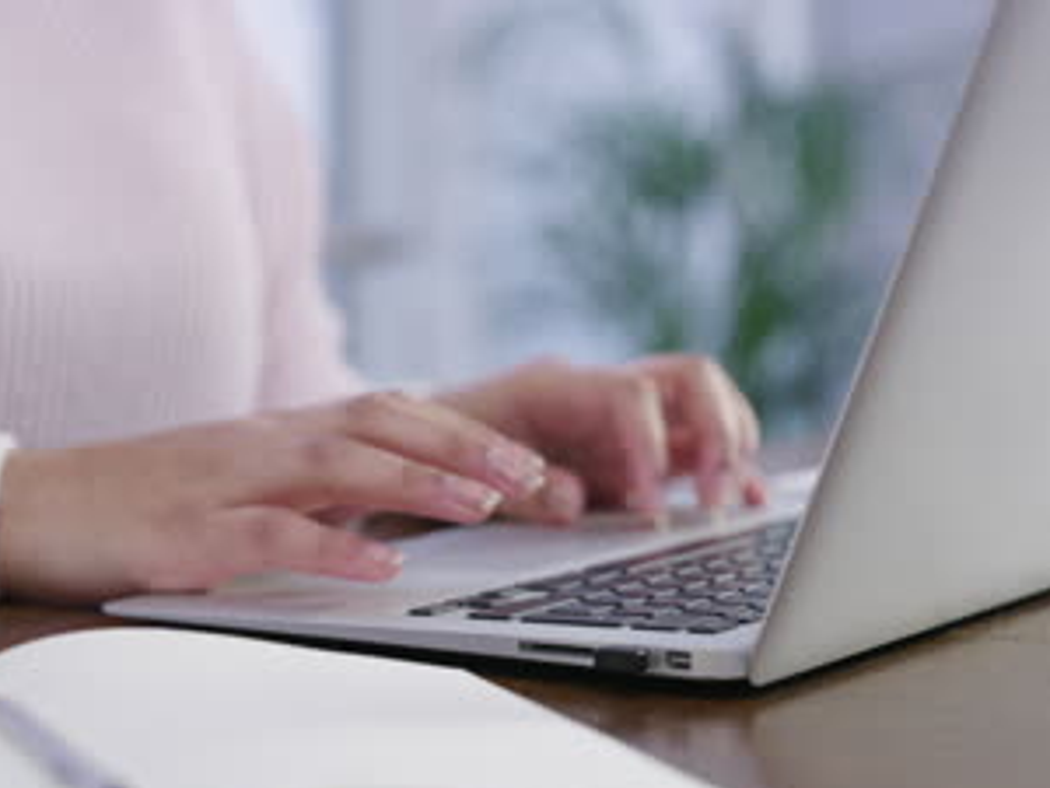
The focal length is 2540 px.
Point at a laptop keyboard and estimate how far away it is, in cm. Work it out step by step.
Location: (645, 590)
Opposite edges: (411, 614), (782, 569)
Apparent size = √((782 - 411)² + (614 - 569)²) = 374 px
Real size ≈ 11.2 cm
Depth = focal length × real size / apparent size = 2540 × 11.2 / 374 = 76.1 cm
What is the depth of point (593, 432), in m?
1.038
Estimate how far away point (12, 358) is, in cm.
111.1
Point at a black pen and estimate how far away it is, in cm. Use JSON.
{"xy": [61, 758], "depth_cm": 54.2}
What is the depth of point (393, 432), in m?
0.833
